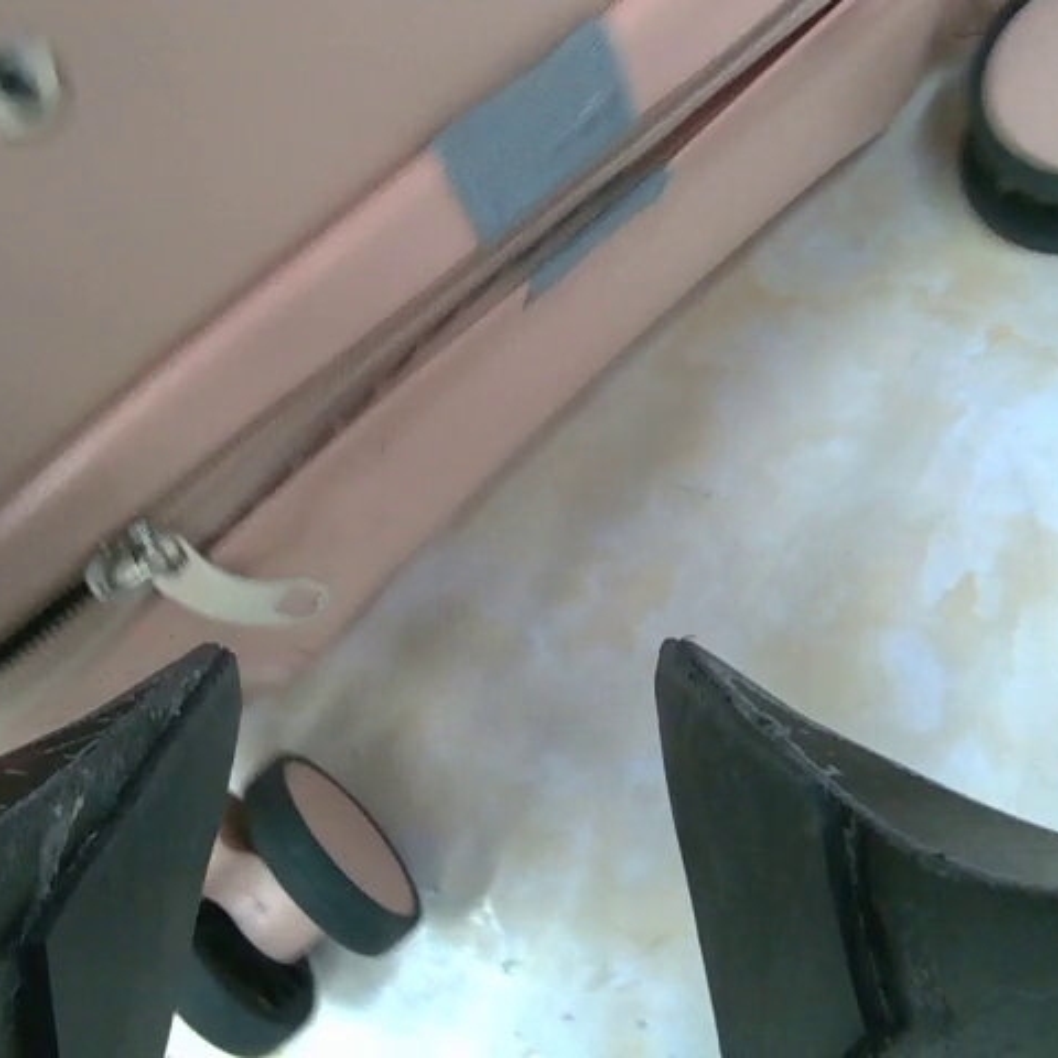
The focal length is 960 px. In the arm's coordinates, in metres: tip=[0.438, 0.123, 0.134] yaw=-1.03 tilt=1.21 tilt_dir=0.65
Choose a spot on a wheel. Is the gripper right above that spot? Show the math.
Wheel: pixel (316, 838)
Going straight down, the gripper lands at: (573, 747)
Offset right in the image ≈ -0.053 m
Offset up in the image ≈ -0.024 m
Image right, in the arm's axes = (cos(yaw), sin(yaw)) = (cos(-1.03), sin(-1.03)) = (0.515, -0.857)
Image up, in the arm's axes = (-sin(yaw), cos(yaw)) = (0.857, 0.515)
Move = offset right · image right + offset up · image up = -0.053 · (0.515, -0.857) + (-0.024) · (0.857, 0.515) = (-0.048, 0.033) m
Target = tip + move = (0.438, 0.123) + (-0.048, 0.033) = (0.390, 0.156) m
Distance to move = √((-0.048)² + 0.033²) = 0.058 m
Lined up (within 0.02 m)? 0.058 ≥ 0.02, so no
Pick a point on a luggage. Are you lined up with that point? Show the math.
Luggage: pixel (69, 309)
Going straight down, the gripper lands at: (573, 747)
Offset right in the image ≈ -0.039 m
Offset up in the image ≈ 0.041 m
Image right, in the arm's axes = (cos(yaw), sin(yaw)) = (cos(-1.03), sin(-1.03)) = (0.515, -0.857)
Image up, in the arm's axes = (-sin(yaw), cos(yaw)) = (0.857, 0.515)
Move = offset right · image right + offset up · image up = -0.039 · (0.515, -0.857) + 0.041 · (0.857, 0.515) = (0.015, 0.055) m
Target = tip + move = (0.438, 0.123) + (0.015, 0.055) = (0.453, 0.178) m
Distance to move = √(0.015² + 0.055²) = 0.057 m
Lined up (within 0.02 m)? 0.057 ≥ 0.02, so no
